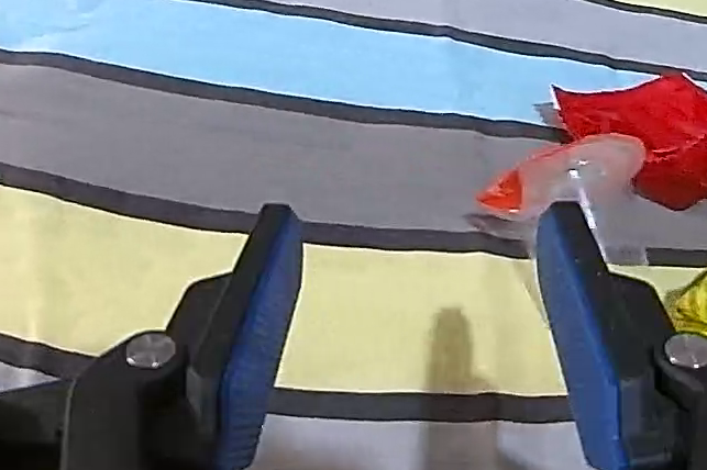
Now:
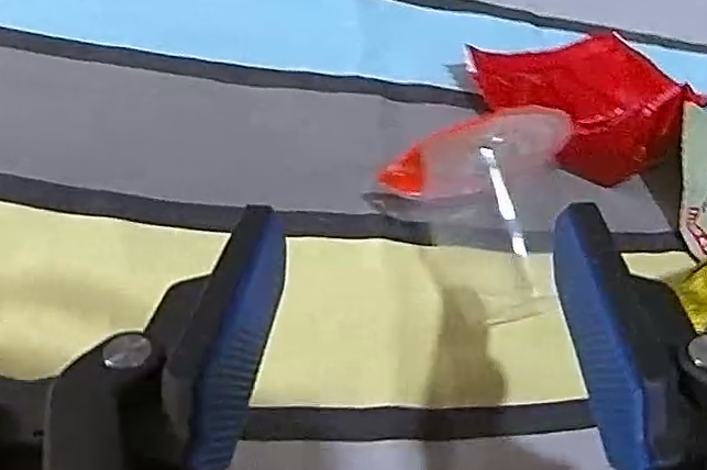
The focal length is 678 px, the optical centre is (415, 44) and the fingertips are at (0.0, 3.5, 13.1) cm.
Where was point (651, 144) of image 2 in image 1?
out of view
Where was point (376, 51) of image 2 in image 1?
[470, 91]
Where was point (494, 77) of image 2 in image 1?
[576, 114]
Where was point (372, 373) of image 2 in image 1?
[458, 366]
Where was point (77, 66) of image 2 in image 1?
[200, 103]
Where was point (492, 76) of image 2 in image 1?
[574, 113]
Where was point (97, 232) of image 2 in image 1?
[223, 245]
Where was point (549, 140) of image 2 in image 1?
[625, 166]
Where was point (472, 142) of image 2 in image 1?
[557, 168]
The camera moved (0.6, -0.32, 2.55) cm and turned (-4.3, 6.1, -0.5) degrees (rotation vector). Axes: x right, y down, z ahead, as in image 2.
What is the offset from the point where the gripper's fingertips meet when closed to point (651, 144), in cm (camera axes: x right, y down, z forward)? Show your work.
Match in image 1: out of view, so can't triangulate
Depth by eye ≈ 20.4 cm
Right of the camera ≈ 7.5 cm
Down from the camera ≈ 3.2 cm
Offset = (right, down, depth) - fingertips = (7.5, 3.2, 20.4) - (0.0, 3.5, 13.1) = (7.5, -0.3, 7.3) cm
Would closing now pinch that exact spot? no
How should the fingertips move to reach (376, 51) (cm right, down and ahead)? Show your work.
Match in image 1: (470, 91)
Lens distortion: small
Corrected for the turn = (470, 91) rotated by (4.3, -6.1, 0.5) degrees = (397, 40)
Disparity in x = 397 - 376 = 21 px
Pixels from centre = 397 - 415 = -18 px
Depth = (focal length * move right - pixels from centre * move ahead) / disparity = (678 * 0.6 - (-18) * 2.55) / 21 = (406.8 - (-45.9)) / 21 = 452.7 / 21 = 21.6 cm
Right of the camera = (x - centre x) * depth / focal length = (376 - 415) * 21.6 / 678 = -1.2 cm
Down from the camera = (y - centre y) * depth / focal length = (51 - 44) * 21.6 / 678 = 0.2 cm
Offset = (right, down, depth) - fingertips = (-1.2, 0.2, 21.6) - (0.0, 3.5, 13.1) = (-1.2, -3.3, 8.5) cm
Would closing now pinch that exact spot? no
